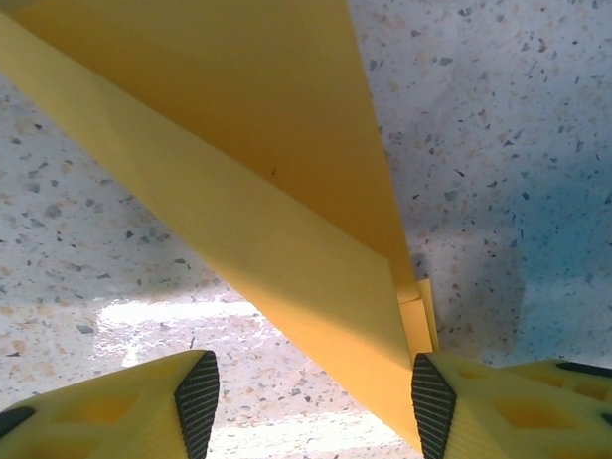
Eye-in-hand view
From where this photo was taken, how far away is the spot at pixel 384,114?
About 10.7 centimetres

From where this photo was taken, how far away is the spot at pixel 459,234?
About 12.5 centimetres

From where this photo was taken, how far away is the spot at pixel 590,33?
About 11.2 centimetres

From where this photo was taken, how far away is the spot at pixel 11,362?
About 10.9 centimetres

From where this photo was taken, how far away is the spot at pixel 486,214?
About 12.5 centimetres

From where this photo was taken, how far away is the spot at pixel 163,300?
About 11.2 centimetres

